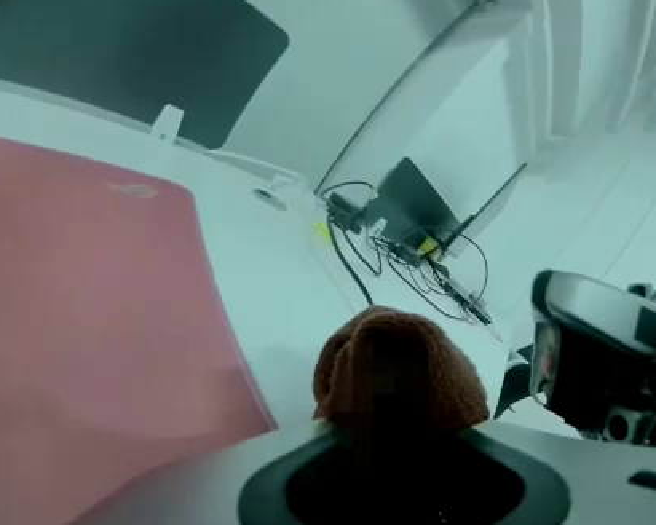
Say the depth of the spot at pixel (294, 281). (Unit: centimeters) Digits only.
25.8
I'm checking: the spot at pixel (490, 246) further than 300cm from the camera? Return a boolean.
false
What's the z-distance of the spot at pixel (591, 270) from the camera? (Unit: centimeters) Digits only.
88.2
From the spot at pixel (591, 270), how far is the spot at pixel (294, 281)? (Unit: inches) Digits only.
66.2
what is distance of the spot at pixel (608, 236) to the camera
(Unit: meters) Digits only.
0.828
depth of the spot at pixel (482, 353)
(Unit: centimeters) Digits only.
41.1
